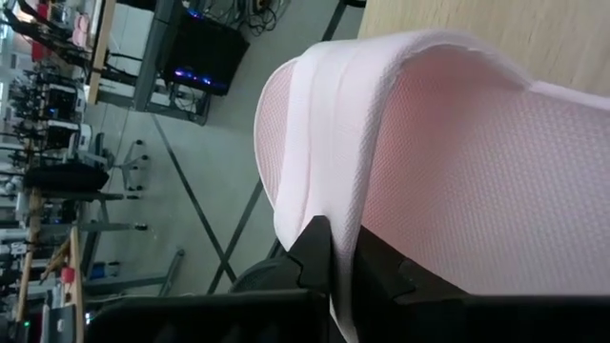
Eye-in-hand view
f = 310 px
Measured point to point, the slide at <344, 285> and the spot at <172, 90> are 8.8 ft apart.
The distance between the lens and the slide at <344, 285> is 0.3 ft.
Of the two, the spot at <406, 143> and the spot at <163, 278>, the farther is the spot at <163, 278>.
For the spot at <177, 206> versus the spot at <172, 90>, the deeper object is the spot at <177, 206>.
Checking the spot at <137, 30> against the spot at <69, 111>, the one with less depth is the spot at <137, 30>.
